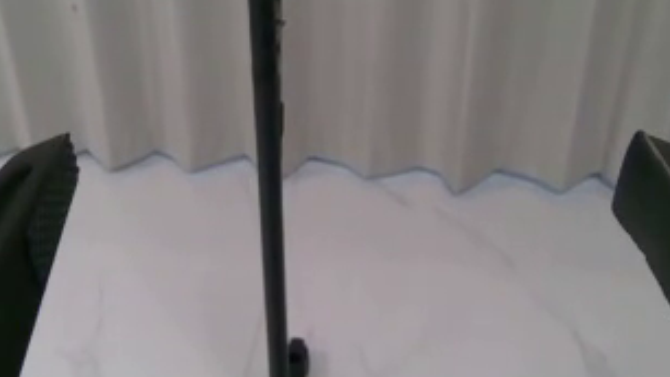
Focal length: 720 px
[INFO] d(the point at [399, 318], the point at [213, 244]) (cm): 38
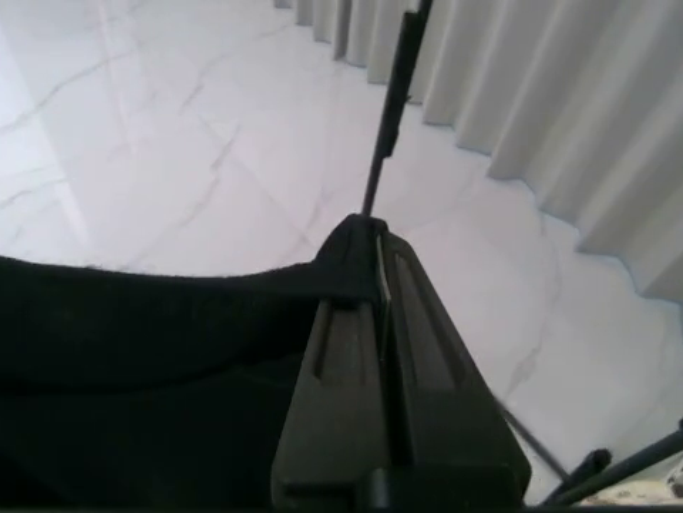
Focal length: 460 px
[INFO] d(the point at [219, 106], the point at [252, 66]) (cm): 32
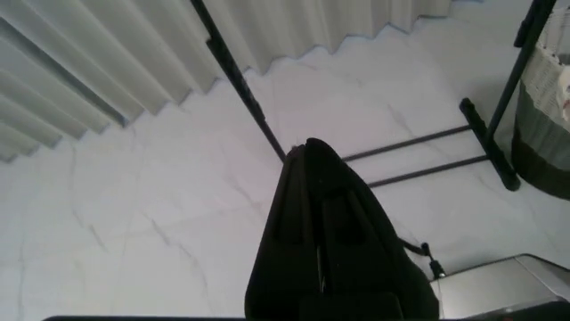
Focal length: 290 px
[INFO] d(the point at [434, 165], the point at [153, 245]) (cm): 120
